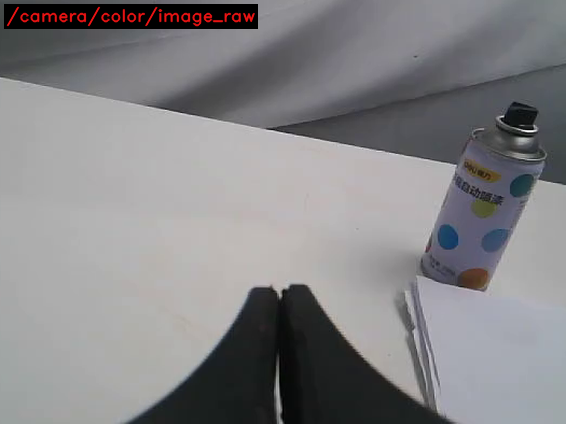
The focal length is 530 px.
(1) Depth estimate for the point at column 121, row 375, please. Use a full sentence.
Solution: Relative to the camera, the point at column 121, row 375 sits at a depth of 31.6 cm.
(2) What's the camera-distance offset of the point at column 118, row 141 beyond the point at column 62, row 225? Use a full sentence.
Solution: The extra depth of the point at column 118, row 141 over the point at column 62, row 225 is 13.8 cm.
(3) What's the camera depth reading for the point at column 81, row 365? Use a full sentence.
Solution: The estimated depth of the point at column 81, row 365 from the camera is 31.8 cm.
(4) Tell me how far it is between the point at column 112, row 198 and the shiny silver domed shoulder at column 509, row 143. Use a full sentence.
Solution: A straight line from the point at column 112, row 198 to the shiny silver domed shoulder at column 509, row 143 would be 32.8 cm long.
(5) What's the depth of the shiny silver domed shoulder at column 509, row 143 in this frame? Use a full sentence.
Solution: The estimated depth of the shiny silver domed shoulder at column 509, row 143 from the camera is 39.6 cm.
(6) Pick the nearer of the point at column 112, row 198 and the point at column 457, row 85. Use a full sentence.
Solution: Of the point at column 457, row 85 and the point at column 112, row 198, the one nearer the lens is the point at column 112, row 198.
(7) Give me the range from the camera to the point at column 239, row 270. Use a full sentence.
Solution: The picture puts the point at column 239, row 270 at a depth of 41.0 cm.
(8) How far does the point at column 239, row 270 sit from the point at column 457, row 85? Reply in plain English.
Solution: Straight-line distance, the point at column 457, row 85 to the point at column 239, row 270: 56.3 cm.
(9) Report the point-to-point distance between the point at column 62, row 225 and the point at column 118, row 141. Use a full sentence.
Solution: The 3D distance between the point at column 62, row 225 and the point at column 118, row 141 comes to 16.3 cm.
